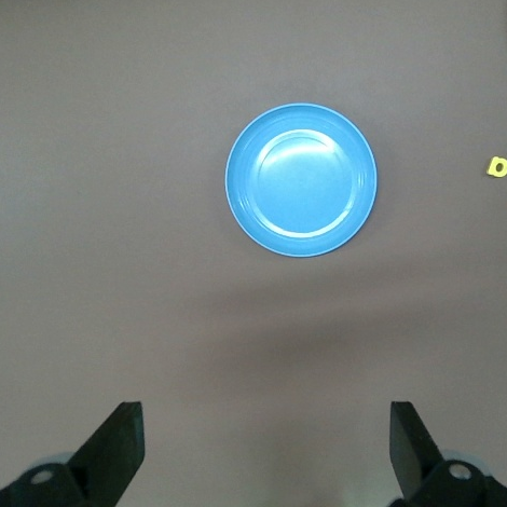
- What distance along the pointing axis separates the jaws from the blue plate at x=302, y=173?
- 411 mm
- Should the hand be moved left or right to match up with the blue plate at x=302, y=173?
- right
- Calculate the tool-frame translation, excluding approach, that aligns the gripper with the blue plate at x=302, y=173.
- right by 20 mm, then up by 134 mm
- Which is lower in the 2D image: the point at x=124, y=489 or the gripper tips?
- the point at x=124, y=489
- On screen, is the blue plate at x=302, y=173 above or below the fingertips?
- above
